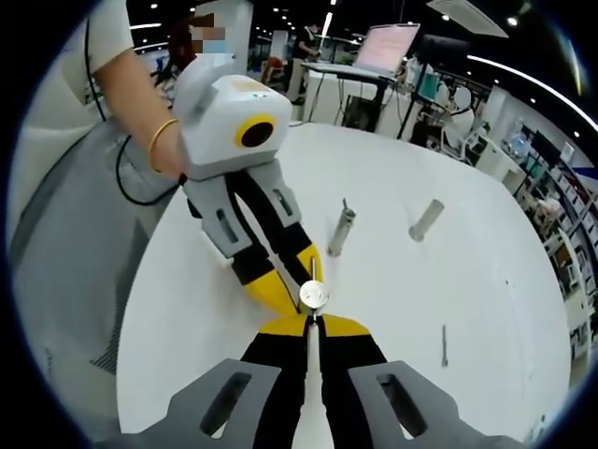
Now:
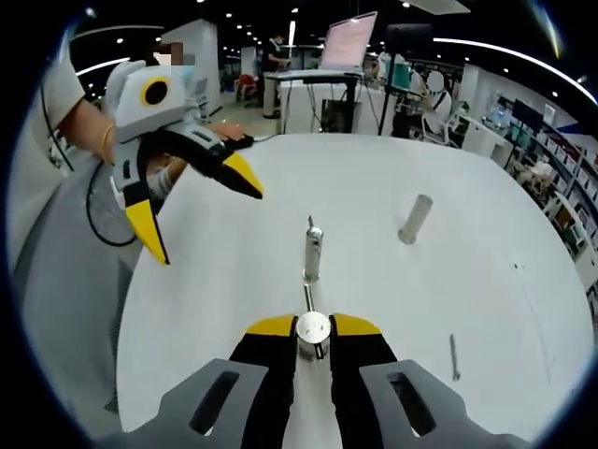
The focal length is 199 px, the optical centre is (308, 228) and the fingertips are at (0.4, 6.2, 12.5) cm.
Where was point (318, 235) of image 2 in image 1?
[352, 214]
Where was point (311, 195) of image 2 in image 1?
[335, 182]
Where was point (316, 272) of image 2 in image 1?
[339, 248]
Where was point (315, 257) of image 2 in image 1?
[343, 234]
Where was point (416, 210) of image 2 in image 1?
[429, 213]
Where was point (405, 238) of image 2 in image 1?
[415, 235]
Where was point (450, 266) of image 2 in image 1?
[450, 267]
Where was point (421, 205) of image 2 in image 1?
[434, 209]
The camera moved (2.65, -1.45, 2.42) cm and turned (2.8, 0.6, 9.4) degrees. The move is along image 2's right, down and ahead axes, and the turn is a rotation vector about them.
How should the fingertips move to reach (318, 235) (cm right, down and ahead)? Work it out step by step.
Same point in image 1: (352, 214)
Lens distortion: small
With the camera's turn undone = (352, 214) rotated by (-2.8, -0.6, -9.4) degrees = (348, 217)
Disparity in x = 348 - 318 = 30 px
Pixels from centre = 348 - 308 = 40 px
Depth = (focal length · move right - pixels from centre · move ahead) / disparity = (199 · 2.65 - 40 · 2.42) / 30 = (527.35 - 96.8) / 30 = 430.55 / 30 = 14.4 cm
Right of the camera = (x - centre x) · depth / focal length = (318 - 308) · 14.4 / 199 = 0.7 cm
Down from the camera = (y - centre y) · depth / focal length = (235 - 228) · 14.4 / 199 = 0.5 cm
Offset = (right, down, depth) - fingertips = (0.7, 0.5, 14.4) - (0.4, 6.2, 12.5) = (0.3, -5.7, 1.9) cm
Between the fingers? no
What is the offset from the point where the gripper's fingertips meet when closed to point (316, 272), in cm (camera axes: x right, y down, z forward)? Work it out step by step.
Same point in image 1: (339, 248)
Lens distortion: small
With the camera's turn undone = (339, 248) rotated by (-2.8, -0.6, -9.4) degrees = (341, 253)
Disparity in x = 341 - 316 = 25 px
Pixels from centre = 341 - 308 = 33 px
Depth = (focal length · move right - pixels from centre · move ahead) / disparity = (199 · 2.65 - 33 · 2.42) / 25 = (527.35 - 79.86) / 25 = 447.49 / 25 = 17.9 cm
Right of the camera = (x - centre x) · depth / focal length = (316 - 308) · 17.9 / 199 = 0.7 cm
Down from the camera = (y - centre y) · depth / focal length = (272 - 228) · 17.9 / 199 = 4.0 cm
Offset = (right, down, depth) - fingertips = (0.7, 4.0, 17.9) - (0.4, 6.2, 12.5) = (0.3, -2.2, 5.4) cm
Between the fingers? no
